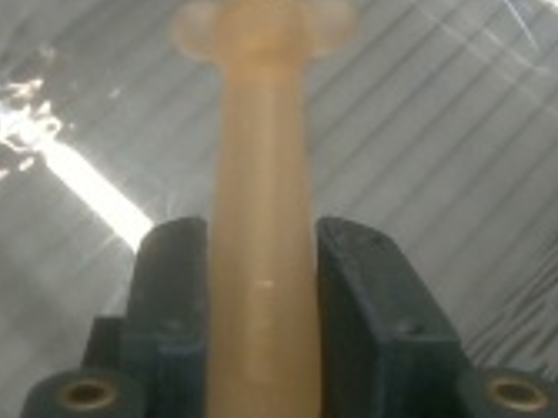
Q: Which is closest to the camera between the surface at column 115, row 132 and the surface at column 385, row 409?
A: the surface at column 385, row 409
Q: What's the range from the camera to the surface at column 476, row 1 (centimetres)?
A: approximately 24.7 centimetres
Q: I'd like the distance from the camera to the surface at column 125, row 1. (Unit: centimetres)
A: approximately 22.2 centimetres
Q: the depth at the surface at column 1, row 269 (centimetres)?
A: approximately 18.8 centimetres
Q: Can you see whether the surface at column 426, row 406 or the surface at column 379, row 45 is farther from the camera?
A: the surface at column 379, row 45
